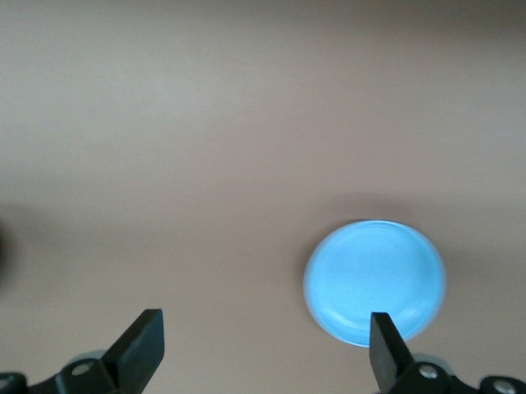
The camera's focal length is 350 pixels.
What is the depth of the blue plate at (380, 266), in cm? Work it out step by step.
True size ≈ 21.0 cm
Edges: (304, 294), (443, 270)
Size in pixels = √((443 - 304)² + (294 - 270)²) = 141 px
Depth = focal length · true size / size in pixels = 350 · 21.0 / 141 = 52.1 cm
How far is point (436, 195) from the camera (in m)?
0.522
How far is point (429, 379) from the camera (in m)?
0.100
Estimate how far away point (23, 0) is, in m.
0.505
